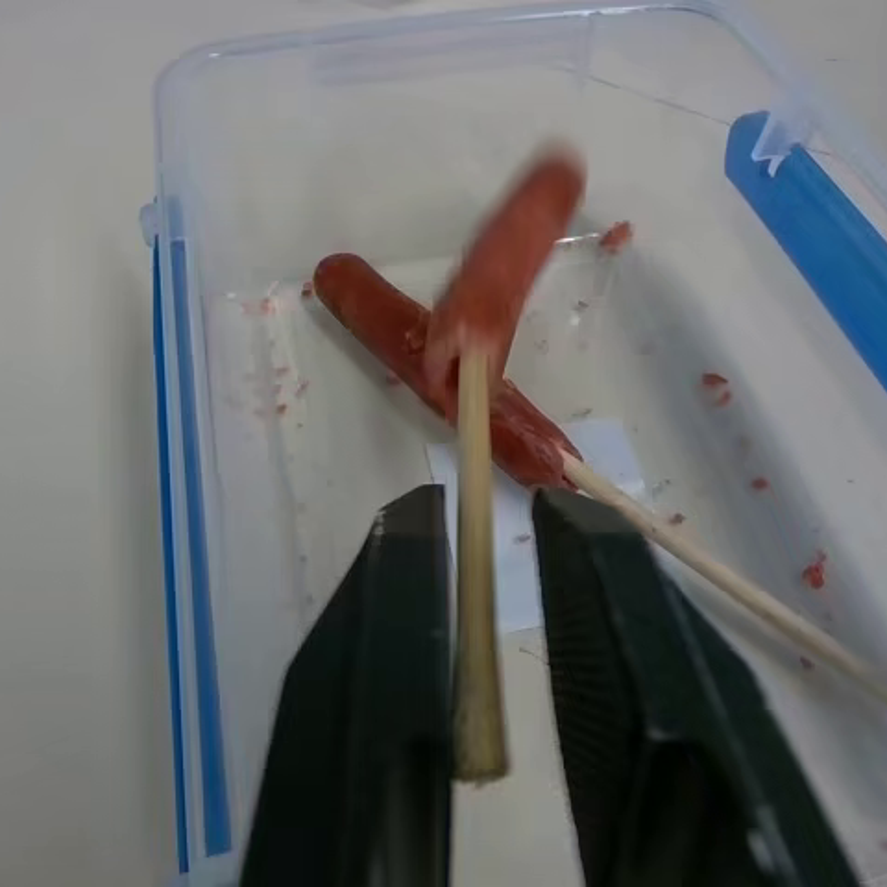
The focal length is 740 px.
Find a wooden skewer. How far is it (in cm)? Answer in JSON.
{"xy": [751, 595], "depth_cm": 16.2}
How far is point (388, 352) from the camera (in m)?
0.20
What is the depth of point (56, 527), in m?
0.18
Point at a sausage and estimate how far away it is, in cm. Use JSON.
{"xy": [475, 313], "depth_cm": 16.1}
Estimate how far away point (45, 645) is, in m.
0.16
